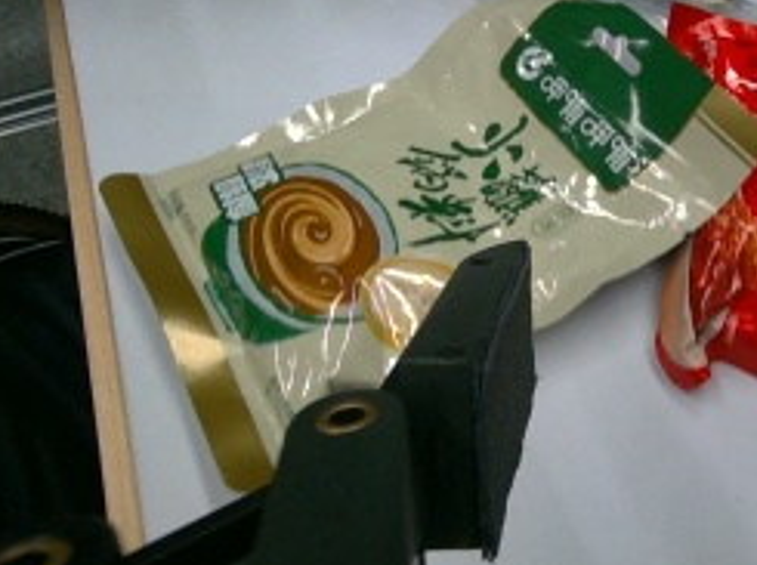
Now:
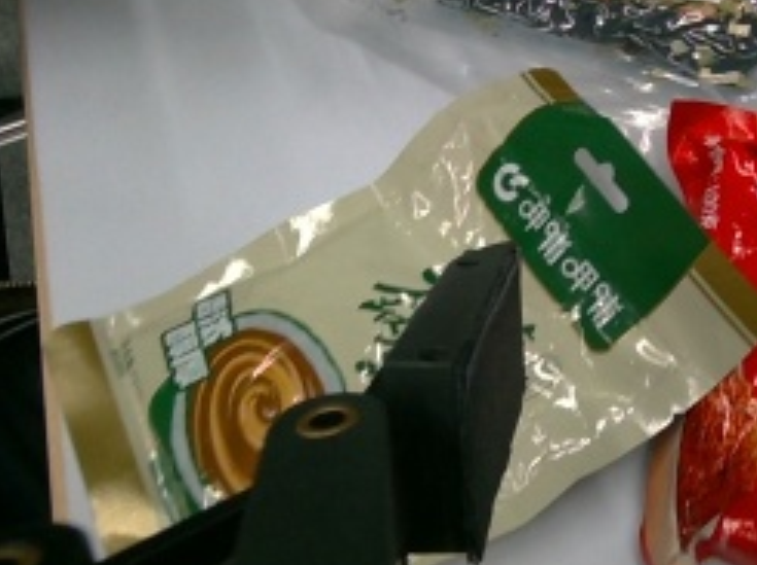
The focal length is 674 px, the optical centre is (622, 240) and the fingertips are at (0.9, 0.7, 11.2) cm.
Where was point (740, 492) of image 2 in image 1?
[744, 291]
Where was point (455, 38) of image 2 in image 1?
out of view
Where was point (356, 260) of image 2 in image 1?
[391, 129]
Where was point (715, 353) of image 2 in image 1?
[718, 180]
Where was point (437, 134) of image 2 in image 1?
[462, 30]
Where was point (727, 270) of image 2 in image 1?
[730, 105]
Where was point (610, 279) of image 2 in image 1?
[624, 132]
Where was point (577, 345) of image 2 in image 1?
[596, 186]
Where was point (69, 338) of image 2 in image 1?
[118, 188]
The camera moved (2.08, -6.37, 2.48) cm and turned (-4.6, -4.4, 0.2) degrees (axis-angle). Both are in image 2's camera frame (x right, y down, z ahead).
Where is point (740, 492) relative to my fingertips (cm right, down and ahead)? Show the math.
Match in image 1: (744, 291)
Lens distortion: small
Corrected for the turn = (744, 291) rotated by (4.6, 4.4, -0.2) degrees = (798, 237)
Shift in y = 237 - 492 = -255 px
Pixels from centre = 237 - 240 = -3 px
Depth = (focal length * move down - pixels from centre * move ahead) / shift = (674 * (-6.37) - (-3) * 2.48) / (-255) = (-4293.38 - (-7.44)) / (-255) = -4285.94 / (-255) = 16.8 cm
Right of the camera = (x - centre x) * depth / focal length = (740 - 622) * 16.8 / 674 = 2.9 cm
Down from the camera = (y - centre y) * depth / focal length = (492 - 240) * 16.8 / 674 = 6.3 cm
From the fingertips = (right, down, depth) - fingertips = (2.9, 6.3, 16.8) - (0.9, 0.7, 11.2) = (2.0, 5.6, 5.6) cm
Between the fingers? no
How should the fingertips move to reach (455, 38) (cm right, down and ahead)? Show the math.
Match in image 1: out of view, so can't triangulate
Depth by eye ≈ 25.5 cm
Right of the camera = (x - centre x) * depth / focal length = (455 - 622) * 25.5 / 674 = -6.3 cm
Down from the camera = (y - centre y) * depth / focal length = (38 - 240) * 25.5 / 674 = -7.6 cm
From the fingertips = (right, down, depth) - fingertips = (-6.3, -7.6, 25.5) - (0.9, 0.7, 11.2) = (-7.2, -8.3, 14.3) cm
Between the fingers? no
